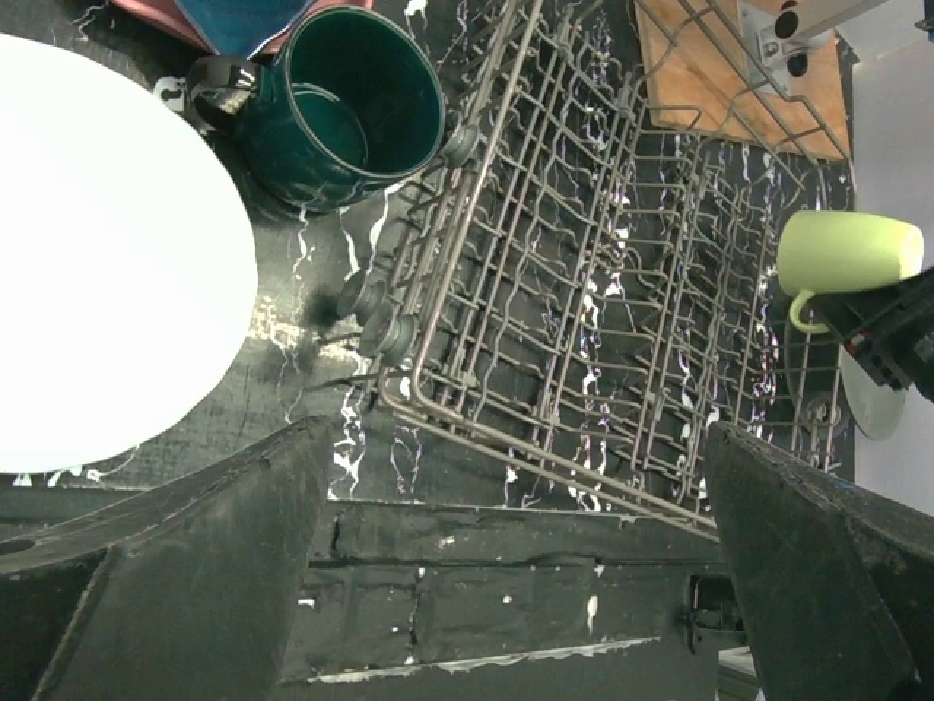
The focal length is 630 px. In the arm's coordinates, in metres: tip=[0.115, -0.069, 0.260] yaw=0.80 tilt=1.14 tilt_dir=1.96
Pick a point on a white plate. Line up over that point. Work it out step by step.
White plate: pixel (51, 250)
Going straight down, the gripper lands at: (211, 428)
Error right in the picture ≈ -0.077 m
Error up in the picture ≈ 0.080 m
Picture right, in the arm's axes = (cos(yaw), sin(yaw)) = (cos(0.80), sin(0.80)) = (0.697, 0.717)
Picture up, in the arm's axes = (-sin(yaw), cos(yaw)) = (-0.717, 0.697)
Move = error right * picture right + error up * picture up = -0.077 * (0.697, 0.717) + 0.080 * (-0.717, 0.697) = (-0.111, 0.001) m
Goal = tip + move = (0.115, -0.069) + (-0.111, 0.001) = (0.004, -0.068) m
Distance to move = sqrt((-0.111)^2 + 0.001^2) = 0.111 m
Lined up to begin with (within 0.02 m)? 0.111 >= 0.02, so no
